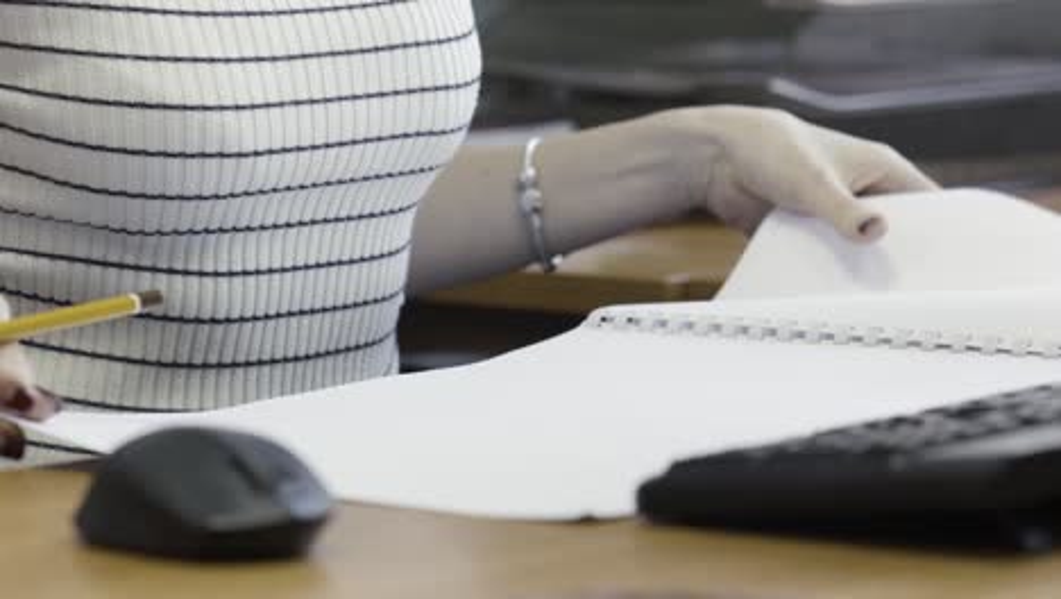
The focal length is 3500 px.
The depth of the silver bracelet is 1.93 meters.
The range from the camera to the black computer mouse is 1.23 meters.
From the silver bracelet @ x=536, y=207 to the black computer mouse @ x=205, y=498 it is 0.72 meters.
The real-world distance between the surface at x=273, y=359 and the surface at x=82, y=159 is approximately 0.15 meters.
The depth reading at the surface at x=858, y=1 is 2.19 meters.
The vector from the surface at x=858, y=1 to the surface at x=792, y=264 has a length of 0.52 meters.
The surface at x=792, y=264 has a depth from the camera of 1.70 meters.
